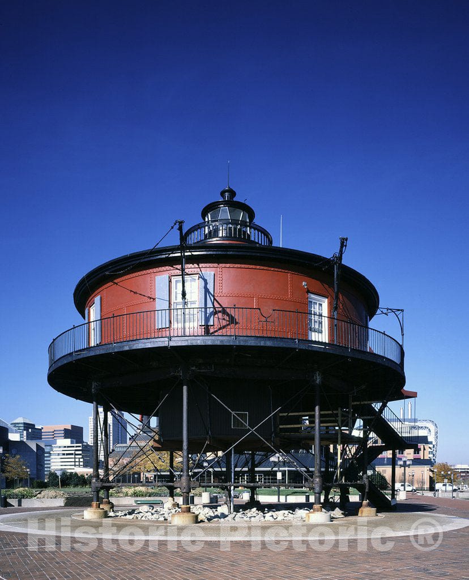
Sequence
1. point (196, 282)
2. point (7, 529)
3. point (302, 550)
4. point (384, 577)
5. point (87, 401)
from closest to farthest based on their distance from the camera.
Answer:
1. point (384, 577)
2. point (302, 550)
3. point (7, 529)
4. point (196, 282)
5. point (87, 401)

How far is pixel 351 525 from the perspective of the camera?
18.3m

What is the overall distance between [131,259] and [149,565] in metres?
12.6

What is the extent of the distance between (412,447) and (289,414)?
8.82 m

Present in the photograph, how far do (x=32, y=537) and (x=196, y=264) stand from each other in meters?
9.95

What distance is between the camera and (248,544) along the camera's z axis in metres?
14.4

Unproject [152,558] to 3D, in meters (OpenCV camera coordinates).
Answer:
(-1.62, 5.31, 12.23)

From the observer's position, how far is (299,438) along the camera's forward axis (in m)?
22.8

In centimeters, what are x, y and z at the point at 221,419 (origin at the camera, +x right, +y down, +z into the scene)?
(-45, 455, 2166)

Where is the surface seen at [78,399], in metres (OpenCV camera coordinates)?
(-7.23, 5.08, 28.66)

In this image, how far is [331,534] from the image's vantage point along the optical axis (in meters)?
16.0

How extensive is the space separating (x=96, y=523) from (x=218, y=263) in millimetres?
9288

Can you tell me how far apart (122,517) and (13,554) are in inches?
349

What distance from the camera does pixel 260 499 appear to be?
40.5 meters

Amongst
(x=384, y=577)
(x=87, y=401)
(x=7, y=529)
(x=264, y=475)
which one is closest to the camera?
(x=384, y=577)

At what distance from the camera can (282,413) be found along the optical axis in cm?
2470

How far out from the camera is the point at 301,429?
2355cm

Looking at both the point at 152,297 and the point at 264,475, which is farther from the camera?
the point at 264,475

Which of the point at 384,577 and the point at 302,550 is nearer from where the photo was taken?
the point at 384,577

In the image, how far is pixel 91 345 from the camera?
23.0 meters

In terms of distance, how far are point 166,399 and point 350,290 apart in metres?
8.14

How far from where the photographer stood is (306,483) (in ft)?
66.9

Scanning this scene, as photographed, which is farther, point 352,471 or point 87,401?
point 87,401
